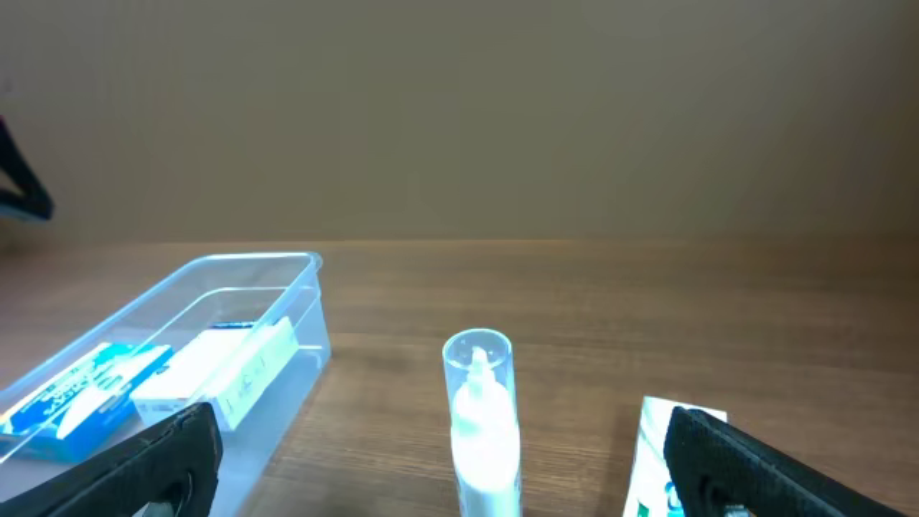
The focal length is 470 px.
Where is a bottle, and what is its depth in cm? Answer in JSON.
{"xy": [493, 408], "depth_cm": 19.2}
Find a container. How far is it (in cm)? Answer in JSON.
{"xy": [253, 289], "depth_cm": 42.0}
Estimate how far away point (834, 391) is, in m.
0.326
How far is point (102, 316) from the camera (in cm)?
55.1
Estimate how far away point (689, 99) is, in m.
0.495
